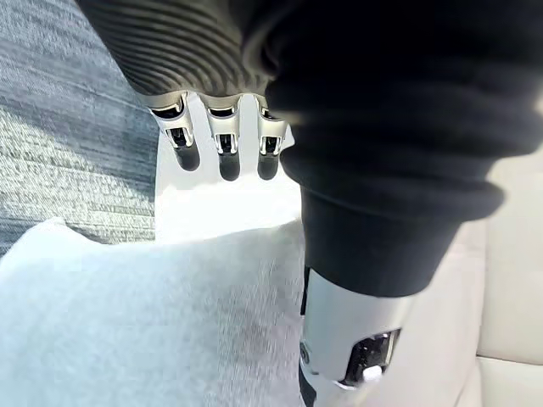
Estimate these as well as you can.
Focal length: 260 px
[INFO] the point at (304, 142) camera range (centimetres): 6.1
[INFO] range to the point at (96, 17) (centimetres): 6.0
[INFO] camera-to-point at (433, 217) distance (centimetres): 5.3
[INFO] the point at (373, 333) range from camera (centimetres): 6.6
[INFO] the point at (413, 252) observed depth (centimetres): 5.7
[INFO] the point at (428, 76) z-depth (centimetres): 4.7
